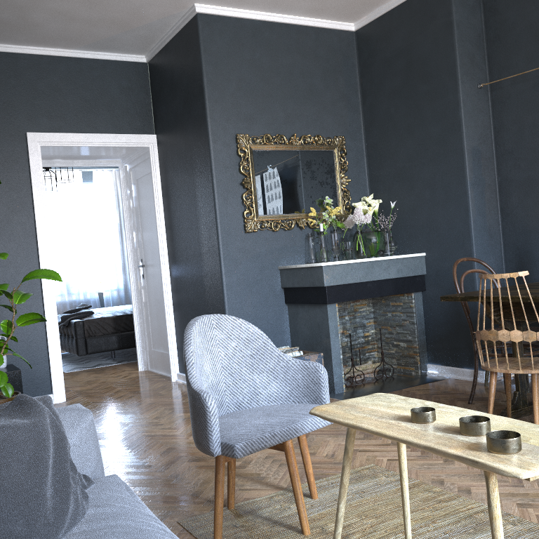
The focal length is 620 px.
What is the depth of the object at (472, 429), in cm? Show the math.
Edge pixels: (411, 408), (521, 449)
Physical size ≈ 28.3 cm
Size in pixels = √((521 − 411)² + (449 − 408)²) = 117 px
Distance from the camera = focal length × physical size ÷ size in pixels = 620 × 28.3 ÷ 117 = 150.0 cm
